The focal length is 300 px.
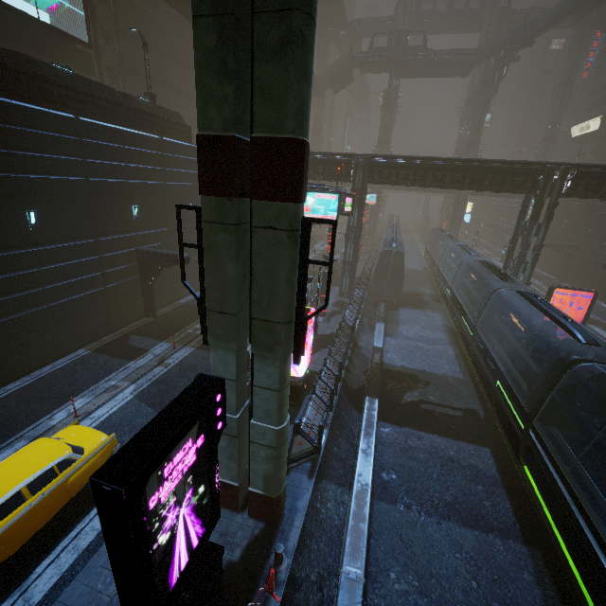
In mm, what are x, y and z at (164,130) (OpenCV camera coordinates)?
(-9771, -12173, 21344)

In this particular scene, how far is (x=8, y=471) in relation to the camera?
25.3 ft

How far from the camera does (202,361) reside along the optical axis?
1689cm

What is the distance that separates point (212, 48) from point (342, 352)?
1523cm

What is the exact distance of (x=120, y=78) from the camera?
29375 millimetres

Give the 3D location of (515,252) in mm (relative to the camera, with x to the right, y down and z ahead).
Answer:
(39287, -9363, 56000)

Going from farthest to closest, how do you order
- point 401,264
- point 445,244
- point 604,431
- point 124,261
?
point 445,244, point 401,264, point 124,261, point 604,431

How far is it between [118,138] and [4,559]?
1886 centimetres

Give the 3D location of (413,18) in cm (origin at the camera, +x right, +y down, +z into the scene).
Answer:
(2175, -5611, 5975)

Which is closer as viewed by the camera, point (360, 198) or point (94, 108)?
point (94, 108)

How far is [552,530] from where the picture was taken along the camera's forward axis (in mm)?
10312

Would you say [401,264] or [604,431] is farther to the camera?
[401,264]

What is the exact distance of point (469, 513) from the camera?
1088 cm

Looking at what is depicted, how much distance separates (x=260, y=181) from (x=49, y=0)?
30.8 metres

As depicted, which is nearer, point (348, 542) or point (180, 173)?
point (348, 542)

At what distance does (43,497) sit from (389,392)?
1494 cm

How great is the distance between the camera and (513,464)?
13070 millimetres

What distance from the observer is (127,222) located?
1909 cm

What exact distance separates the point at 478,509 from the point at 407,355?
1101 centimetres

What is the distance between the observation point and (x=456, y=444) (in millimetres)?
13906

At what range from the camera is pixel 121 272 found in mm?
19031

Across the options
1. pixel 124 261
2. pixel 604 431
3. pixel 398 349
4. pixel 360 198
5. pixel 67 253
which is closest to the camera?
pixel 604 431

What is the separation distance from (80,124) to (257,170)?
15464 mm
